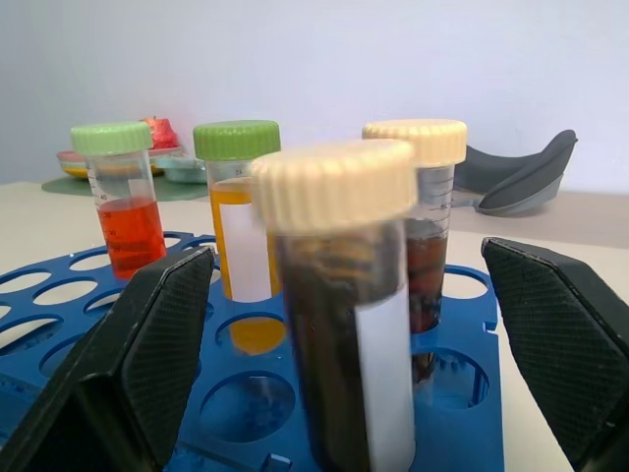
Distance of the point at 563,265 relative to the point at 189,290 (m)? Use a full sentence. A string stretched from the point at 189,290 to the point at 563,265 would measure 0.074 m.
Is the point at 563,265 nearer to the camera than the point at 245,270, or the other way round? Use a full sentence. Between the point at 245,270 and the point at 563,265, the one more in the foreground is the point at 563,265.
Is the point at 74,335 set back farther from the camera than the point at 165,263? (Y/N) Y
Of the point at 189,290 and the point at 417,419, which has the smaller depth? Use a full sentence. Looking at the point at 189,290 and the point at 417,419, the camera sits closer to the point at 189,290.
